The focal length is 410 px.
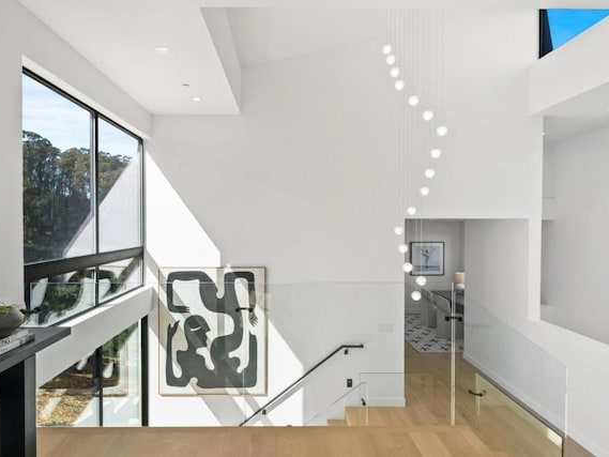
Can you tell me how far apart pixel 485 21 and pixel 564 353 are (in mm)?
3942

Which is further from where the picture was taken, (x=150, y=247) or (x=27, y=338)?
(x=150, y=247)

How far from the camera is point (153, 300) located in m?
3.23

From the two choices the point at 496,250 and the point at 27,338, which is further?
the point at 496,250

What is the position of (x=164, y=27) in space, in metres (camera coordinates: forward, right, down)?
(2.61, -0.90, -1.29)

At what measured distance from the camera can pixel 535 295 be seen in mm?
5029

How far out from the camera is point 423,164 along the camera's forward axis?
5.03m

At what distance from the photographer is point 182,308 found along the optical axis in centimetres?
315

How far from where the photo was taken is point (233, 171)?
16.3 feet

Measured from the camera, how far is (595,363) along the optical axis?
13.6 ft

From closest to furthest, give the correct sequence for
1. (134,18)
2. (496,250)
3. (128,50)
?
(134,18), (128,50), (496,250)

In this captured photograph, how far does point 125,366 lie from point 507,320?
15.2ft

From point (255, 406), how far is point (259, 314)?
73 centimetres

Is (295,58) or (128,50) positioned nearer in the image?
(128,50)

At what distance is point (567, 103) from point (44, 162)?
495cm

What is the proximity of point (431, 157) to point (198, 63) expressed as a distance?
9.91 ft

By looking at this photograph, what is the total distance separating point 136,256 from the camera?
475 cm

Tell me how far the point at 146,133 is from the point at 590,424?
5.57m

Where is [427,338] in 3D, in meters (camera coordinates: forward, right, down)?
(3.41, 1.01, 0.91)

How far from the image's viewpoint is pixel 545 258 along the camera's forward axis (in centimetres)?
640

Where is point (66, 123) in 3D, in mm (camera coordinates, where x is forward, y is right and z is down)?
(3119, -1843, -813)

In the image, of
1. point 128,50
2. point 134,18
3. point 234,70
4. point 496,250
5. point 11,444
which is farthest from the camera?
point 496,250

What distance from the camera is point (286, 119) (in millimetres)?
4972
